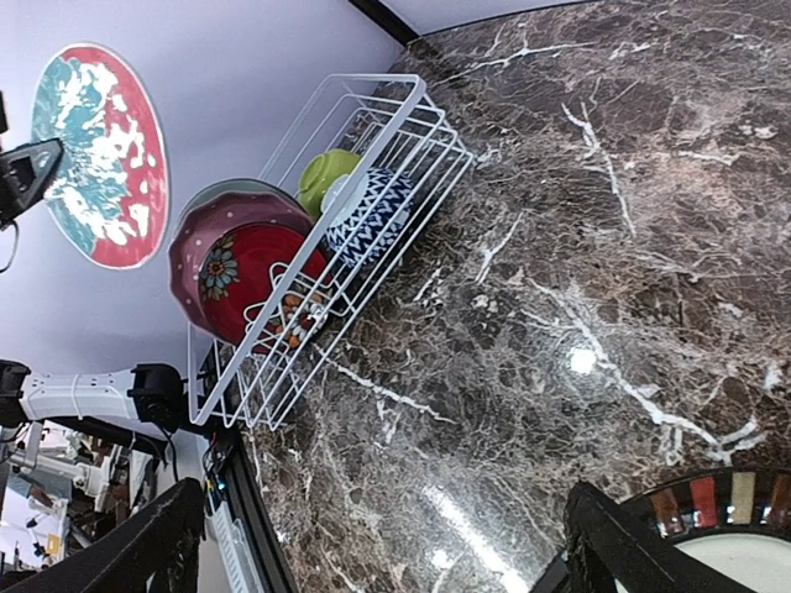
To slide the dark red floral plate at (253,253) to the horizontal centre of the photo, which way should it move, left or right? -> right
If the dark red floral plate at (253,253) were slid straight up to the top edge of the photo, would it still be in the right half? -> no
